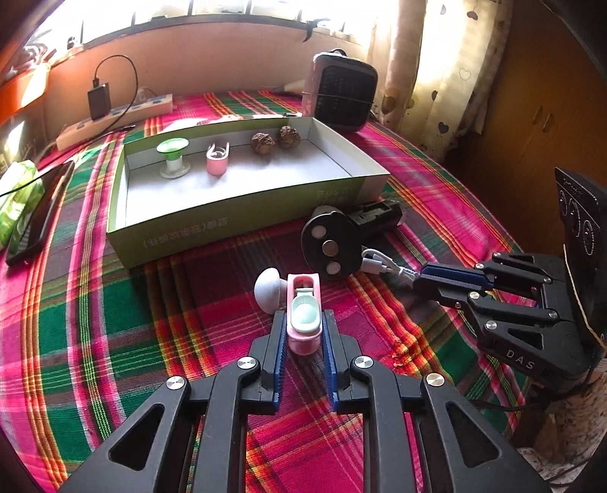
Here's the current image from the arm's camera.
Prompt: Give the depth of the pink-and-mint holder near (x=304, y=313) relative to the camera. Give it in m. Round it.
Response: 0.11

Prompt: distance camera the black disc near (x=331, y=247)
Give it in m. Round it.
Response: 0.15

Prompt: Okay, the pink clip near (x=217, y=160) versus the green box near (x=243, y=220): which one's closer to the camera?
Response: green box

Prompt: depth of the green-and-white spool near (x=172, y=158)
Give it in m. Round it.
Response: 0.19

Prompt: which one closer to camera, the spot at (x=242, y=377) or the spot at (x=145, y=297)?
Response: spot at (x=242, y=377)

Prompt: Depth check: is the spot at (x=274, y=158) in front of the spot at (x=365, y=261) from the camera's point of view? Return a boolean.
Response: False

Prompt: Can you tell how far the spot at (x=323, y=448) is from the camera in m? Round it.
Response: 0.09

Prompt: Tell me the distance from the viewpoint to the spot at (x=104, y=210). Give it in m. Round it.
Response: 0.16

